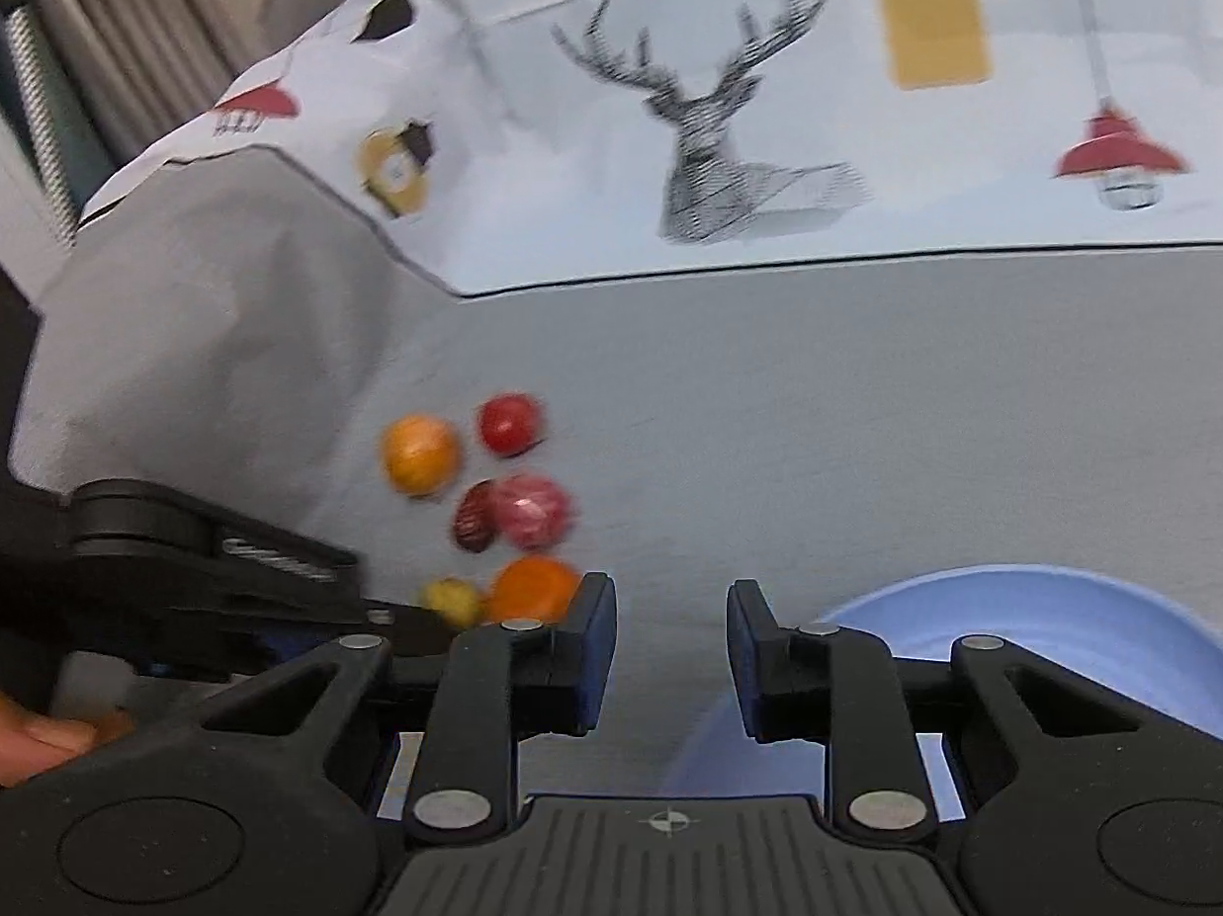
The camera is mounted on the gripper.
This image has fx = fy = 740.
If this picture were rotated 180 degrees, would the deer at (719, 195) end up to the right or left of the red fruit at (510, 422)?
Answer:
left
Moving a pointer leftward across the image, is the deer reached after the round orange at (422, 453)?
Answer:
no
